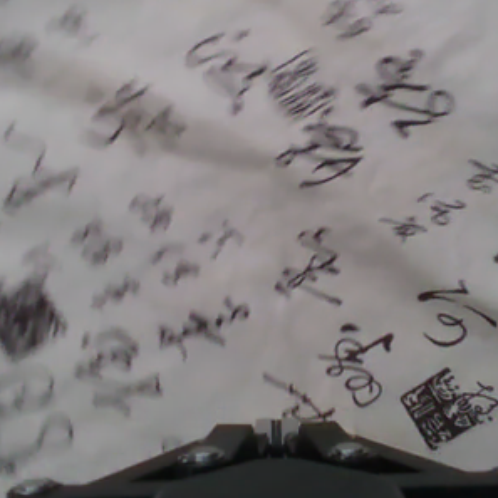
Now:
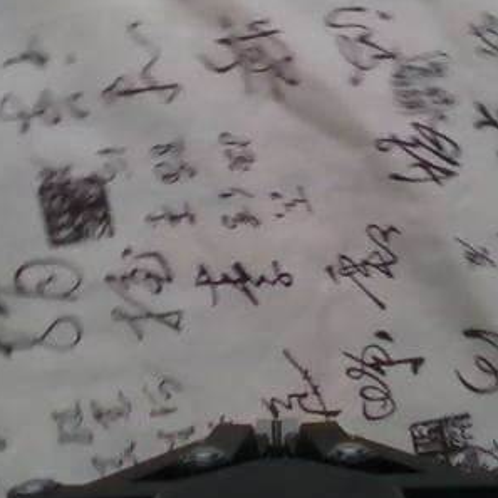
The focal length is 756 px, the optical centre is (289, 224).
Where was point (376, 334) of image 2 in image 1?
[342, 329]
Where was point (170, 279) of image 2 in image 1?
[135, 350]
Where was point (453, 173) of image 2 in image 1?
[358, 159]
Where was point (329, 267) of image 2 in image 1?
[277, 285]
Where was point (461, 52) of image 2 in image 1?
[324, 44]
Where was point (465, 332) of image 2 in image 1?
[419, 298]
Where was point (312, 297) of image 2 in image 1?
[272, 317]
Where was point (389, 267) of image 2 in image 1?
[332, 264]
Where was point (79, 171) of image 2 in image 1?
[12, 282]
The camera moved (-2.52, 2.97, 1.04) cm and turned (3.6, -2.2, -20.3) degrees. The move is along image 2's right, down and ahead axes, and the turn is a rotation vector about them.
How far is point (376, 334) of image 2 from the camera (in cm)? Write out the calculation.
Same point in image 1: (342, 329)
Lens distortion: small
Without the rotation = (342, 329) rotated by (-3.6, 2.2, 20.3) degrees = (323, 394)
Shift in y = 394 - 334 = 60 px
Pixels from centre = 394 - 224 = 170 px
Depth = (focal length × move down - pixels from centre × move ahead) / shift = (756 × 2.97 - 170 × 1.04) / 60 = (2245.32 - 176.8) / 60 = 2068.52 / 60 = 34.5 cm
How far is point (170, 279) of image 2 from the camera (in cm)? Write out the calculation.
Same point in image 1: (135, 350)
Lens distortion: small
Without the rotation = (135, 350) rotated by (-3.6, 2.2, 20.3) degrees = (121, 341)
Shift in y = 341 - 279 = 62 px
Pixels from centre = 341 - 224 = 117 px
Depth = (focal length × move down - pixels from centre × move ahead) / shift = (756 × 2.97 - 117 × 1.04) / 62 = (2245.32 - 121.68) / 62 = 2123.64 / 62 = 34.3 cm
